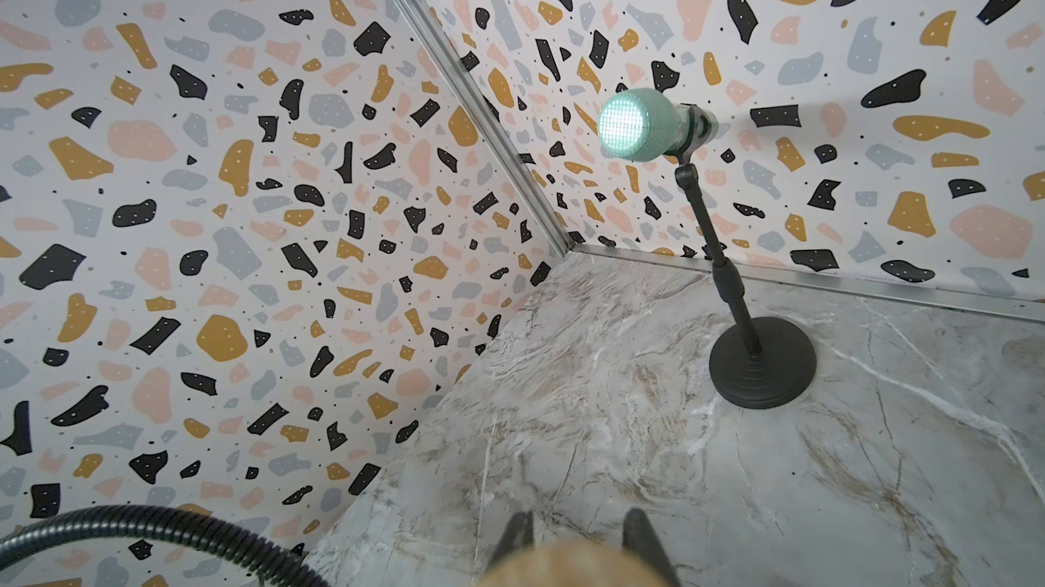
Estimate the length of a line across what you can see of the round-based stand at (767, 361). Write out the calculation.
Actual size ≈ 11.2 cm
Opposite edges: (713, 380), (812, 346)
Size in the image = sqrt((812 - 713)^2 + (380 - 346)^2) = 105 px
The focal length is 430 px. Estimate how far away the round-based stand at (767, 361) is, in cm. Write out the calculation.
Depth = focal length * actual size / size in the image = 430 * 11.2 / 105 = 45.9 cm
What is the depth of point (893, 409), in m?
0.396
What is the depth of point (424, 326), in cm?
81.6
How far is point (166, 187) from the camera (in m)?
0.580
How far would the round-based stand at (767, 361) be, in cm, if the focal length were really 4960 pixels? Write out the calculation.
Depth = focal length * actual size / size in the image = 4960 * 11.2 / 105 = 529.1 cm
